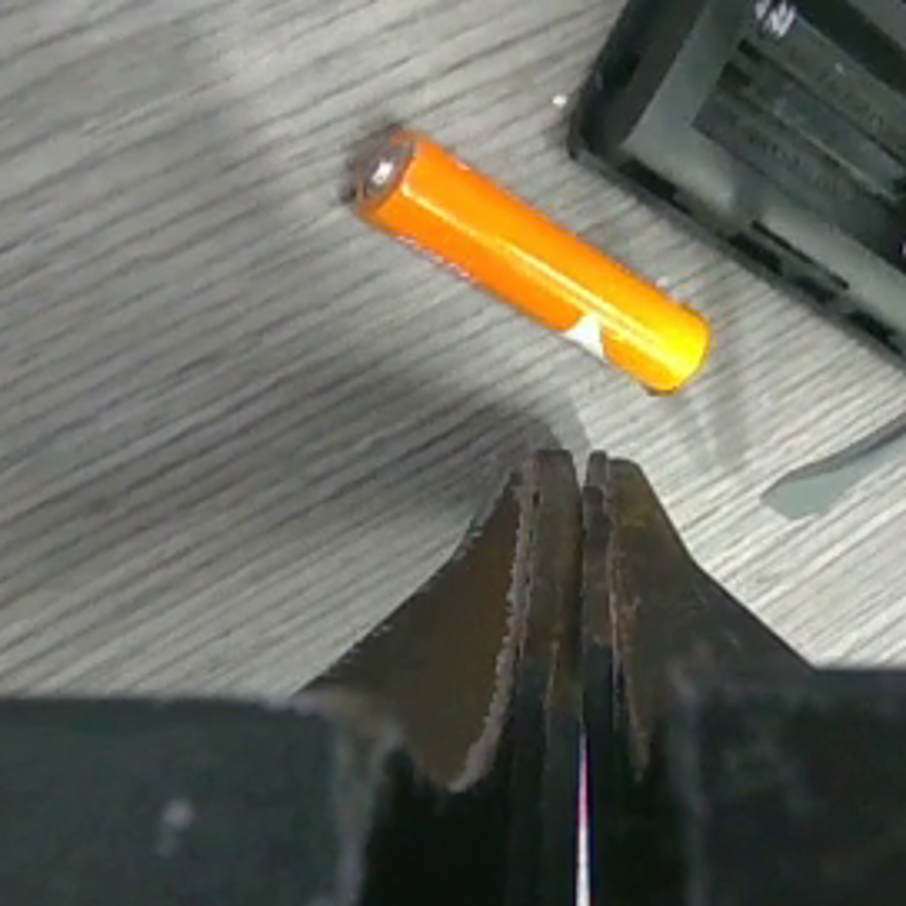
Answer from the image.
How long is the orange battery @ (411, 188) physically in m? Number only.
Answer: 0.044
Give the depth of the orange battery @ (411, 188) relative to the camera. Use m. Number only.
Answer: 0.127
